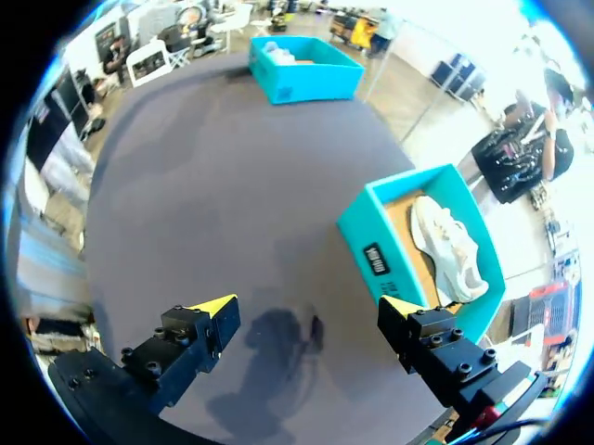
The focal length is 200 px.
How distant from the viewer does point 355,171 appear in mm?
464

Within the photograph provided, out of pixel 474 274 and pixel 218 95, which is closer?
pixel 474 274

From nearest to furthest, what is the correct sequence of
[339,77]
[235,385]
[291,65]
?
[235,385]
[291,65]
[339,77]

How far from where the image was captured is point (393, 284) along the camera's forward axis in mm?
283

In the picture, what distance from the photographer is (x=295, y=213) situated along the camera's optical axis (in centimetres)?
39.2

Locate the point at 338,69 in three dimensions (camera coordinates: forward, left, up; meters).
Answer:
(0.445, -0.086, 0.479)

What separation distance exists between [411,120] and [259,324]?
2764 millimetres

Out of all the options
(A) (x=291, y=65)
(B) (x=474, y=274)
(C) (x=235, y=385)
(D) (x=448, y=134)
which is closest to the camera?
(C) (x=235, y=385)

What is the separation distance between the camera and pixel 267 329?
30.6 cm

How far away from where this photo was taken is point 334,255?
37.8 cm

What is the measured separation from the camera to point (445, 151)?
1.991m

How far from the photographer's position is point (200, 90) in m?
0.487

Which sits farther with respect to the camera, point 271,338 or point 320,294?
point 320,294

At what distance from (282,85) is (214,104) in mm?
222

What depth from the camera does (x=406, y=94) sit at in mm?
2399

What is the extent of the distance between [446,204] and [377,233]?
299mm

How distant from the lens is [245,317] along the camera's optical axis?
0.305 metres

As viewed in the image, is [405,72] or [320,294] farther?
[405,72]

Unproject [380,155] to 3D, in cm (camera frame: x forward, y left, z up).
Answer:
(50.8, -20.4, 20.9)

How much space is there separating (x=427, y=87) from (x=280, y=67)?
4.589 metres

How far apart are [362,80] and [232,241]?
9.668 feet

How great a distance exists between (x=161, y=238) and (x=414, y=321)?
428 millimetres

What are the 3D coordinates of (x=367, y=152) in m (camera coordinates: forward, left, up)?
(0.498, -0.158, 0.209)
